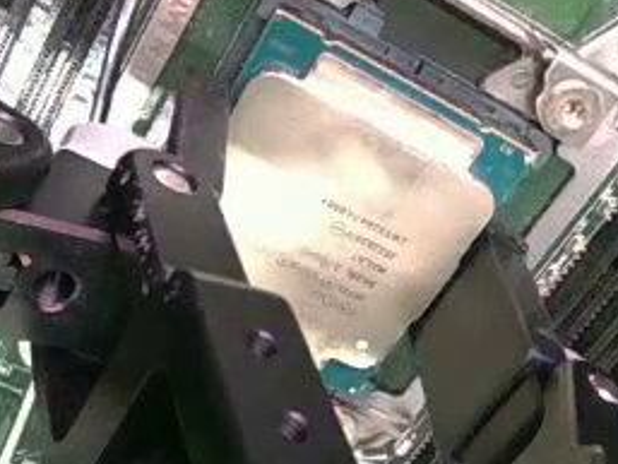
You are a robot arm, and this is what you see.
The range from the camera to the point at (135,94) is 14.6 cm.
From the lens, the cpu near (366,191) is about 14.2 cm away.
Of the point at (159,236) and the point at (515,390), the one nearer the lens is the point at (159,236).
